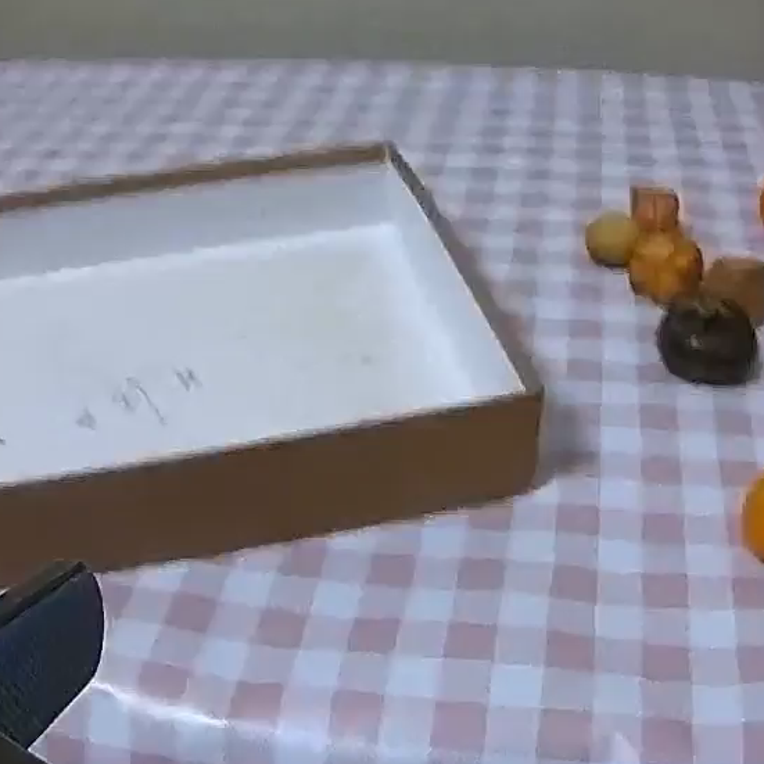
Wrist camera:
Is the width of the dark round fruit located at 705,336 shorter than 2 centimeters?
No
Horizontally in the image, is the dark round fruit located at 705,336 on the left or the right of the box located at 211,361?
Right
